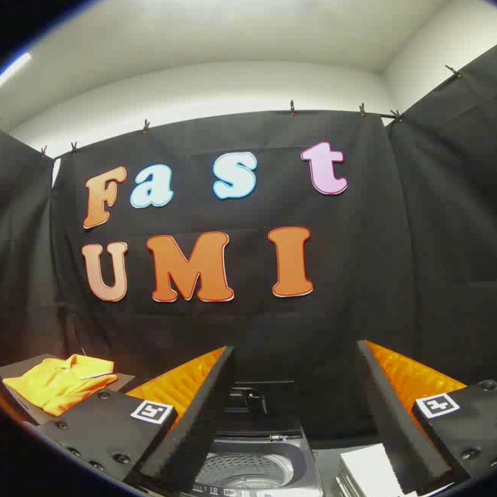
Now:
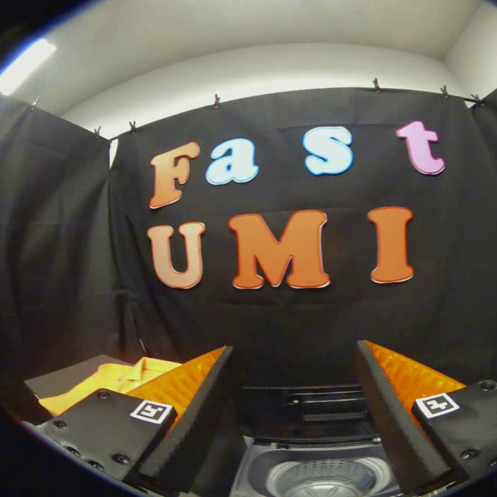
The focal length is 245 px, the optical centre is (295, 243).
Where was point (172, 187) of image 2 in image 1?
[102, 209]
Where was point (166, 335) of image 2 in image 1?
[104, 344]
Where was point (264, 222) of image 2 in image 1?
[175, 243]
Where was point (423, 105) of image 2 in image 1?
[334, 125]
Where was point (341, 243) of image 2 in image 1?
[243, 261]
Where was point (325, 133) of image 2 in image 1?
[233, 159]
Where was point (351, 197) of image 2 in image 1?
[253, 219]
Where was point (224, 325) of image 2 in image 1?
[150, 334]
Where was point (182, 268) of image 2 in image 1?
[111, 283]
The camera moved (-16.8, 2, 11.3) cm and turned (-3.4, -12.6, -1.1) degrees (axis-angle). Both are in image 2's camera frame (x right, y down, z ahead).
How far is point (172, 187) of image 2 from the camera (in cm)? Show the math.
In image 1: (102, 209)
Lens distortion: too large to triangulate
Depth: about 97.4 cm
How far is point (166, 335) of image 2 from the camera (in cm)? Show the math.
In image 1: (104, 344)
Lens distortion: too large to triangulate
Depth: about 97.1 cm
